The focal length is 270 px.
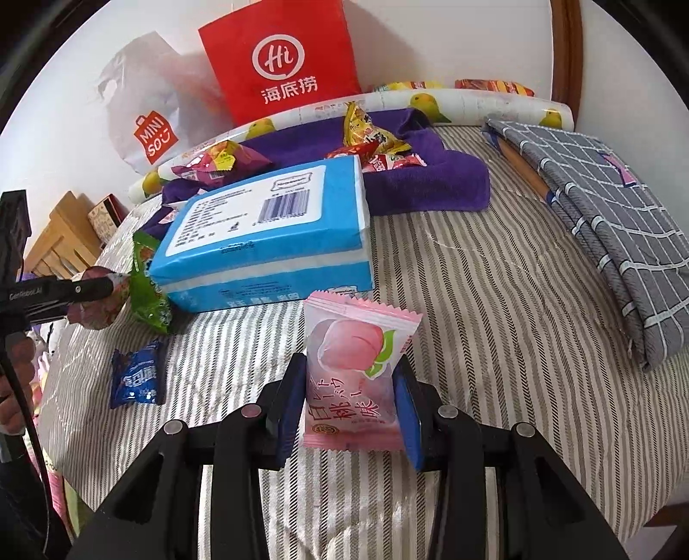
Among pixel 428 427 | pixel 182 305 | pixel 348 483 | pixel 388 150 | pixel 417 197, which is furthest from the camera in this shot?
pixel 388 150

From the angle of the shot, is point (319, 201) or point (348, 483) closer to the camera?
point (348, 483)

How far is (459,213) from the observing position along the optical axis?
0.681 feet

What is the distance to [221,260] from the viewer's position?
147 millimetres

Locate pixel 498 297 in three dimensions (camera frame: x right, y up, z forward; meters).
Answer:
(0.095, -0.003, 0.153)

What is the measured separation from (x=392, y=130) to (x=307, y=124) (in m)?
0.129

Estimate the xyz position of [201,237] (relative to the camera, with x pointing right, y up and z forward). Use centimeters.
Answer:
(-9.6, 3.6, 15.0)

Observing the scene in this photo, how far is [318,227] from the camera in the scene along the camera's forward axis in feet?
0.437

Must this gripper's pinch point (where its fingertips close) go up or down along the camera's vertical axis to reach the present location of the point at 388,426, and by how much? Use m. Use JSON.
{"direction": "down", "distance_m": 0.023}

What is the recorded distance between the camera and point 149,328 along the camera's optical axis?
0.190 meters

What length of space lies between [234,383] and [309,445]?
67mm

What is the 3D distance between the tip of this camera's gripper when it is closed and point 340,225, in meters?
0.071

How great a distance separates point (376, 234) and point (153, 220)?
26.3 cm

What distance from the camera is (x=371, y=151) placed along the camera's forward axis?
0.240m

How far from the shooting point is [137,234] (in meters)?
0.161

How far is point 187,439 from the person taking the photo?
0.063 meters

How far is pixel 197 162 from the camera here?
264mm

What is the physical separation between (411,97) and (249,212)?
31.7 cm

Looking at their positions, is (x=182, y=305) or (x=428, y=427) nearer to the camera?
(x=428, y=427)

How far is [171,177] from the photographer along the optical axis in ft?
1.221

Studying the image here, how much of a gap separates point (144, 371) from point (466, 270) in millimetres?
244

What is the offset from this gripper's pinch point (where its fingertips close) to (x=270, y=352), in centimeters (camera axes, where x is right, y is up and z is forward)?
(-5.1, 0.0, 2.9)

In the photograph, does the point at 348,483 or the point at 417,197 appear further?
the point at 417,197

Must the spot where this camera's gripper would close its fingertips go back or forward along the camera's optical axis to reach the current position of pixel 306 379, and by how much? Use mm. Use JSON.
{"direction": "back", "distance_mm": 23}

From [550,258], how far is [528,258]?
22mm

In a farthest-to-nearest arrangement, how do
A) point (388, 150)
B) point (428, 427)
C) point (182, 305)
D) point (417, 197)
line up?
point (388, 150) > point (417, 197) > point (182, 305) > point (428, 427)

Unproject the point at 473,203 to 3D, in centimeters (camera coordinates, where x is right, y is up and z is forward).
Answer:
(10.6, 7.8, 20.2)
